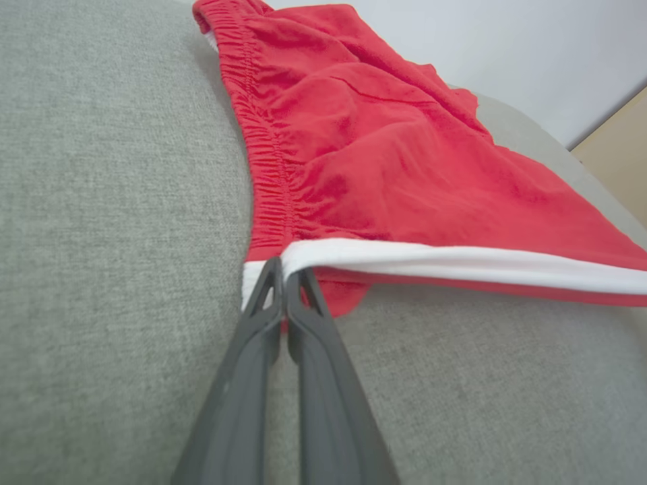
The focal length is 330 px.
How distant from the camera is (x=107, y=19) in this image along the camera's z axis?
0.540 ft

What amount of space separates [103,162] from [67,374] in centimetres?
7.1

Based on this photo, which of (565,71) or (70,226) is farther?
(565,71)

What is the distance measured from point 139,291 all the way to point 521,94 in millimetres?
998

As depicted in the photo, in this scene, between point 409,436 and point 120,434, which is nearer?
point 120,434

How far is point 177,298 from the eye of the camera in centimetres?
9.3

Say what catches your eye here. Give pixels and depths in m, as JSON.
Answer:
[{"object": "elastic waistband", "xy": [268, 174], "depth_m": 0.138}]

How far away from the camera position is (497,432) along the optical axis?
0.433 feet

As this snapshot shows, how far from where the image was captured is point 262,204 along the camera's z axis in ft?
0.42

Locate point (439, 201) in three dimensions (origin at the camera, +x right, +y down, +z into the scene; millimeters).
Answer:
(60, -22, 182)

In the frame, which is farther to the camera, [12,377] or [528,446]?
[528,446]

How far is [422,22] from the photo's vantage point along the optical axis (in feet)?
1.85

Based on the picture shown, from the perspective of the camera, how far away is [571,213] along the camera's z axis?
0.23 m

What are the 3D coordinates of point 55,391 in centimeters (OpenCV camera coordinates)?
(-6.1, 3.5, 6.8)

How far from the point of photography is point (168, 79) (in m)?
0.15

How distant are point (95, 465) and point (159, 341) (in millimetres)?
30

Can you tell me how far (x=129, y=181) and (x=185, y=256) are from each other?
35mm

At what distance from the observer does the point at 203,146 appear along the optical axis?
0.435 ft
